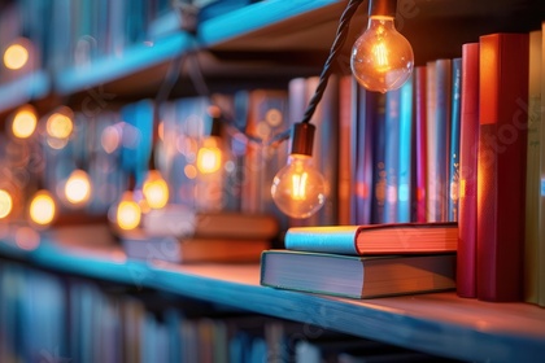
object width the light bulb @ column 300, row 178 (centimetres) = 5
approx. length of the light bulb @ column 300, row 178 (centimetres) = 9
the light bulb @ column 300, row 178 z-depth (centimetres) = 120
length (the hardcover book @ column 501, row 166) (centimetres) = 23
